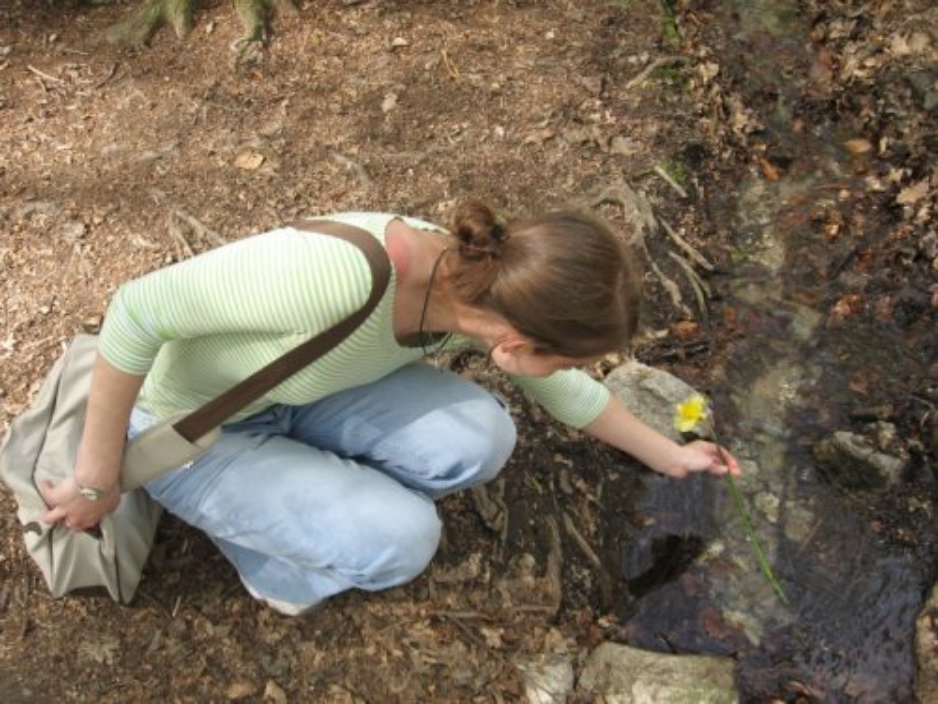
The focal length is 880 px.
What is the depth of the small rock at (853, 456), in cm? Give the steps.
Opposite edges: (820, 440), (896, 484)
Real size ~ 35.4 cm
Apparent size = sqrt((896 - 820)**2 + (484 - 440)**2) = 88 px
Distance = focal length * real size / apparent size = 880 * 35.4 / 88 = 354.0 cm
